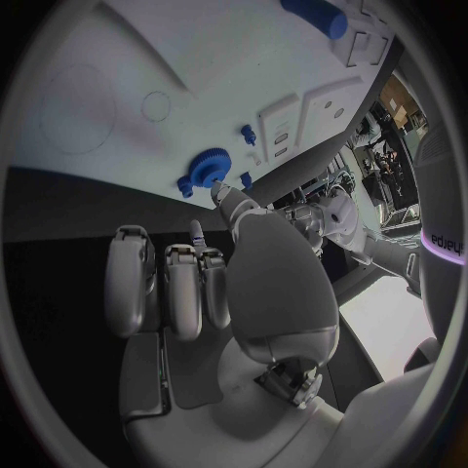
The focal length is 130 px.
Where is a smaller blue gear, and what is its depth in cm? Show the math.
Position in the image: (210, 166)
Endpoints: (190, 179), (228, 157)
Span in pixels = √((228 − 190)² + (179 − 157)²) = 44 px
True span ≈ 5.4 cm
Depth = focal length × true span / span in pixels = 130 × 5.4 / 44 = 16.0 cm
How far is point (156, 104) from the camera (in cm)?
7.0
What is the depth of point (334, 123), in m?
0.167
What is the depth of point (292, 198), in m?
1.586
